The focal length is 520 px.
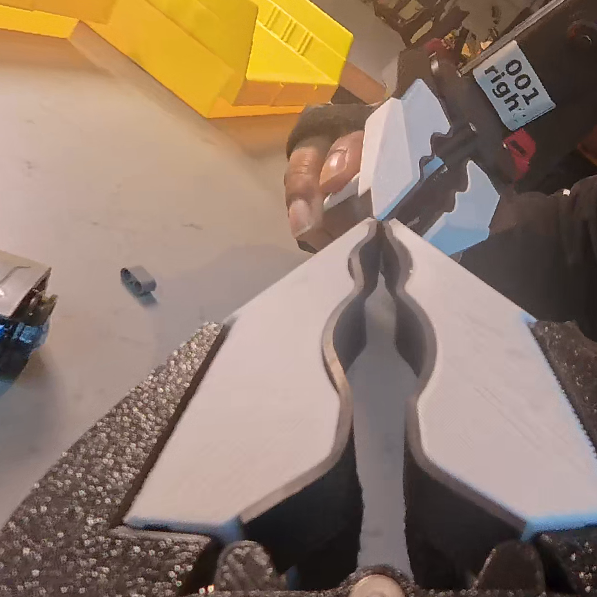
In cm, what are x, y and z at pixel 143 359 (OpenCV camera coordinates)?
(-6.0, 2.4, 23.1)

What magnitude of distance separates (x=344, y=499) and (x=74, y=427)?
147 mm

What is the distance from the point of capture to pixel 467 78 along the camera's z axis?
0.854 ft

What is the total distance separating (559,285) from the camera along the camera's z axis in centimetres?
42.7

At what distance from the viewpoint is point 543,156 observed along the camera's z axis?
116.7 cm

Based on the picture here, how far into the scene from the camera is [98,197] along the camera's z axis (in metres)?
0.299

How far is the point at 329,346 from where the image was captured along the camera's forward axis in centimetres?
9.2

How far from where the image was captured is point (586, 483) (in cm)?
6.4

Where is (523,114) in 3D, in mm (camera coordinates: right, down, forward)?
(121, -99, 257)

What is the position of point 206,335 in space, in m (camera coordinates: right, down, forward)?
(-0.015, 0.006, 0.099)

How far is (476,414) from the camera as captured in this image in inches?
2.97

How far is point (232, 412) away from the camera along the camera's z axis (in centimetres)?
8.2

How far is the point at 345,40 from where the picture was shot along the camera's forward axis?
55.9 cm
